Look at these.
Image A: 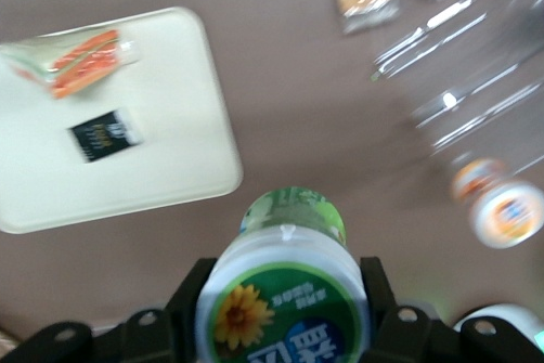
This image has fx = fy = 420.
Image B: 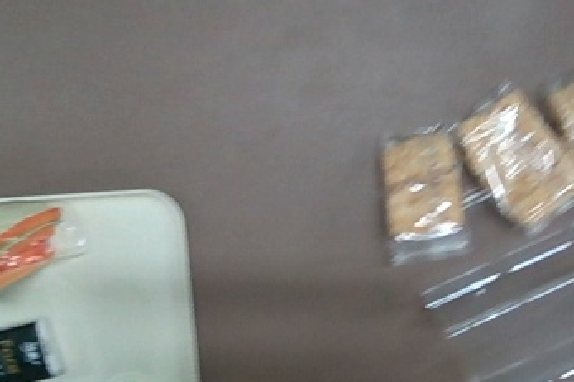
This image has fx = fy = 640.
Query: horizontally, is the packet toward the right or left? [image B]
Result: right
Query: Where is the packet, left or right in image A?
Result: left
